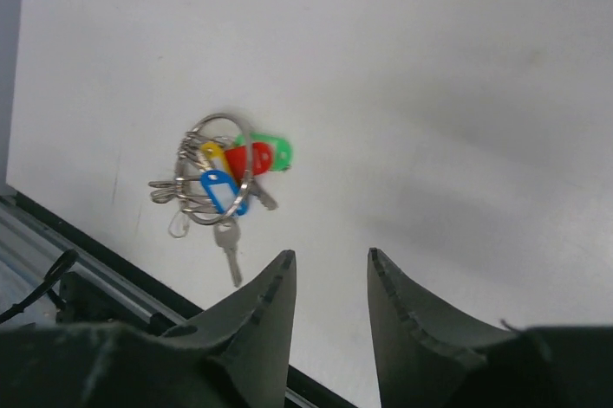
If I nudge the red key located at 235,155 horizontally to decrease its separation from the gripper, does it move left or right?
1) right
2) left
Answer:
1
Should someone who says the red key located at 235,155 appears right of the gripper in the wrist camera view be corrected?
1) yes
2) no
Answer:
1
